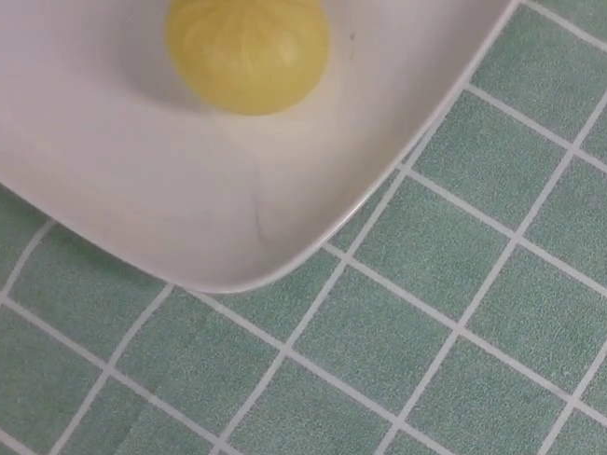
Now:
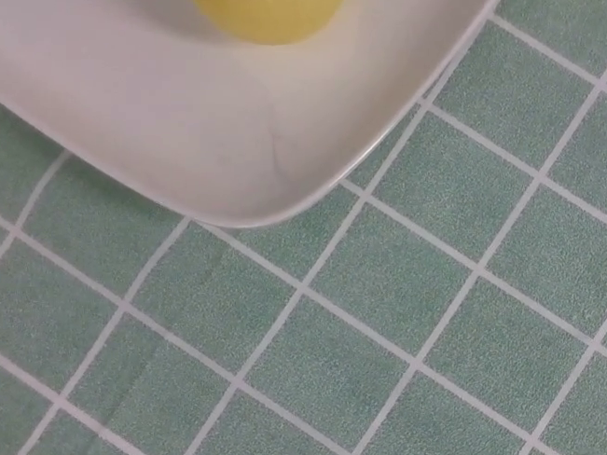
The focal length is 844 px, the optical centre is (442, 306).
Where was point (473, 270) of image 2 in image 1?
[453, 330]
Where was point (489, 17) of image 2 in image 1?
[465, 86]
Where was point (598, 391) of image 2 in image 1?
[578, 447]
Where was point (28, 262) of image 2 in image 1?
[14, 328]
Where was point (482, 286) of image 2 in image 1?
[462, 345]
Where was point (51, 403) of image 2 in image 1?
out of view
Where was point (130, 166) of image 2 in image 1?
[116, 233]
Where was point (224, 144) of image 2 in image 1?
[208, 210]
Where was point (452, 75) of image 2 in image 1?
[430, 141]
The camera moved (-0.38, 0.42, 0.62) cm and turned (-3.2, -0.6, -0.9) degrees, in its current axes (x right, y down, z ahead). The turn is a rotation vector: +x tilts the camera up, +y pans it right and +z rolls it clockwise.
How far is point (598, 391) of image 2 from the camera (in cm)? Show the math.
In image 1: (578, 447)
Lens distortion: small
Corrected for the turn = (578, 447) rotated by (3.2, 0.6, 0.9) degrees = (584, 401)
Parallax in x = 584 - 598 = -14 px
Pixels from centre = 584 - 442 = 142 px
Depth = (focal length * move right - pixels from centre * move ahead) / parallax = (844 * (-0.38) - 142 * 0.62) / (-14) = (-320.72 - 88.04) / (-14) = -408.76 / (-14) = 29.2 cm
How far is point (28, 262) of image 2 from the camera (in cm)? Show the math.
In image 1: (14, 328)
Lens distortion: small
Corrected for the turn = (14, 328) rotated by (3.2, 0.6, 0.9) degrees = (25, 274)
Parallax in y = 274 - 262 = 12 px
Pixels from centre = 274 - 306 = -32 px
Depth = (focal length * move down - pixels from centre * move ahead) / parallax = (844 * 0.42 - (-32) * 0.62) / 12 = (354.48 - (-19.84)) / 12 = 374.32 / 12 = 31.2 cm
